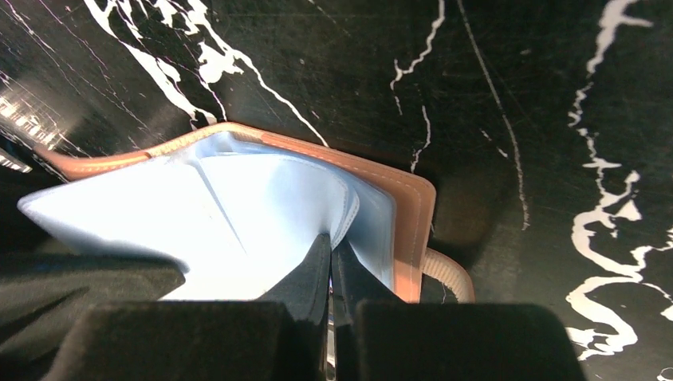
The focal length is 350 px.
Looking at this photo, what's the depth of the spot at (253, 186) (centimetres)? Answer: 13.2
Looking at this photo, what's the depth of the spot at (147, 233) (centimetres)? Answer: 15.7
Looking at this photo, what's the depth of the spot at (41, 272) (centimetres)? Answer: 11.9
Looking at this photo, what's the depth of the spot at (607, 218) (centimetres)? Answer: 7.9
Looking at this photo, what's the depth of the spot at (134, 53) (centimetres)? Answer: 11.3
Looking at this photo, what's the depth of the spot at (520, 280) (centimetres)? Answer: 11.9
